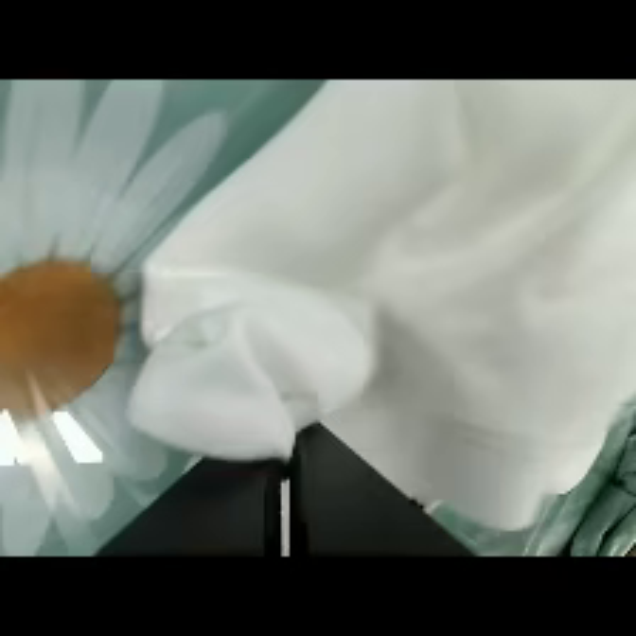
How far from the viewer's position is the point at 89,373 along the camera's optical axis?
165mm

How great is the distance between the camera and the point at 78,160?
0.140m

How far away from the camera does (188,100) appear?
15.0 cm

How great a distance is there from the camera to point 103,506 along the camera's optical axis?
18.9cm

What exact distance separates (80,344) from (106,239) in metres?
0.026

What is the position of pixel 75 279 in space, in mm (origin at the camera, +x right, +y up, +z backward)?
(-50, 11, -153)

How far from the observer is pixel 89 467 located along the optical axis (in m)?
0.178

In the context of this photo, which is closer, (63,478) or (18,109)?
(18,109)

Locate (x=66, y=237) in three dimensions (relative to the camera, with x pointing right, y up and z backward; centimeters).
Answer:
(-5.0, 2.0, -14.7)

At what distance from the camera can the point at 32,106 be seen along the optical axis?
0.128 metres

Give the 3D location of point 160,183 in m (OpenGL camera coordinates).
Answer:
(-0.031, 0.034, -0.157)

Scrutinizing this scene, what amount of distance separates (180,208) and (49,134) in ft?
0.121

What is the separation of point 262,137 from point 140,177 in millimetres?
34

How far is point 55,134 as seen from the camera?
0.440ft

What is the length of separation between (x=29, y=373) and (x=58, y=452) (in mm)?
26

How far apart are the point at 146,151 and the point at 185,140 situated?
0.034ft

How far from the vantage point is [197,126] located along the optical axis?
15.5 centimetres

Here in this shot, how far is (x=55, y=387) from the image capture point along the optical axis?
0.527 ft
